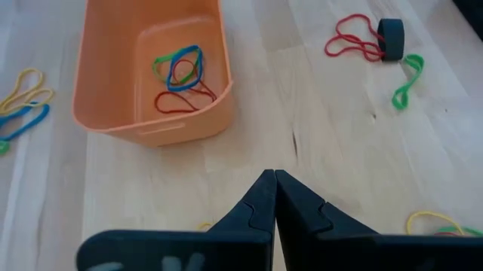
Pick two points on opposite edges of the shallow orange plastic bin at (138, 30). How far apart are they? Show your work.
True size ≈ 15.3 cm
Opposite edges: (78, 73), (229, 73)
Size in pixels = 229 - 78 = 151 px
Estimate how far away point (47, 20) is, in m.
0.380
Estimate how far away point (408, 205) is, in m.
0.219
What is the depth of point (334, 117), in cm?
25.9
